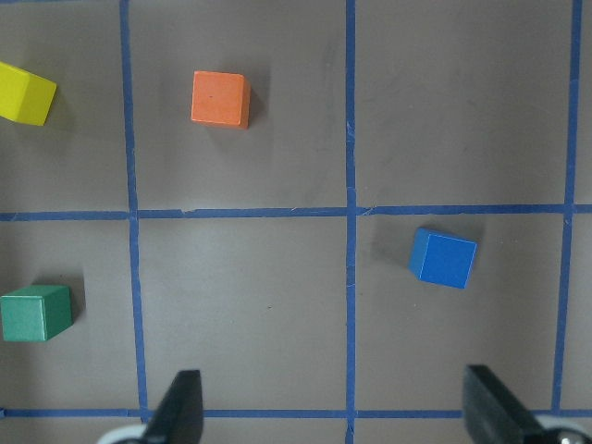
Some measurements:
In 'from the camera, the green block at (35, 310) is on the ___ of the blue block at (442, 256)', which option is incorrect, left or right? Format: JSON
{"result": "right"}

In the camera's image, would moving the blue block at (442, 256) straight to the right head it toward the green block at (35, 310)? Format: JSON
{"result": "no"}

